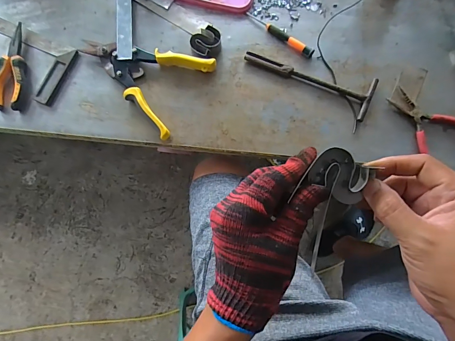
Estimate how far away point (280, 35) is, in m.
0.544
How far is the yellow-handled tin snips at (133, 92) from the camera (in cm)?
53.8
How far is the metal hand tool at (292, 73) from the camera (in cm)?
53.5
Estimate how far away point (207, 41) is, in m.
0.527
